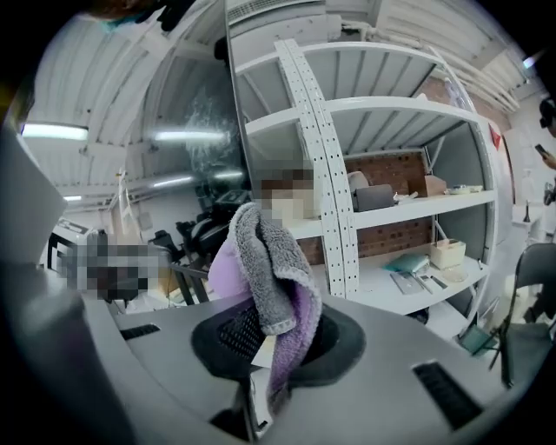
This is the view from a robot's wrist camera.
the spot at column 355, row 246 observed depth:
43.0 cm
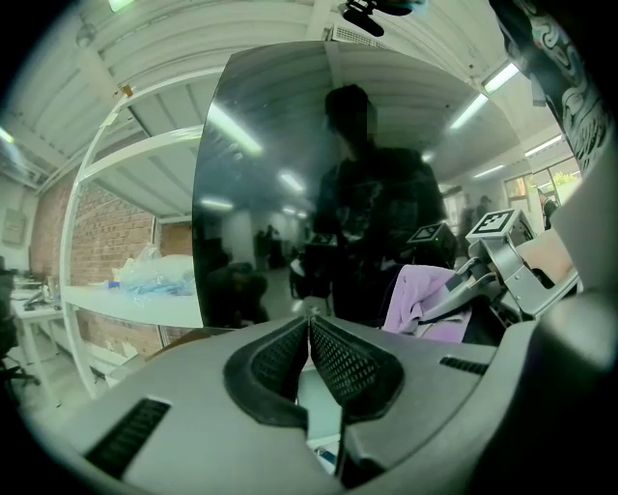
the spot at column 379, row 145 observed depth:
19.5 cm
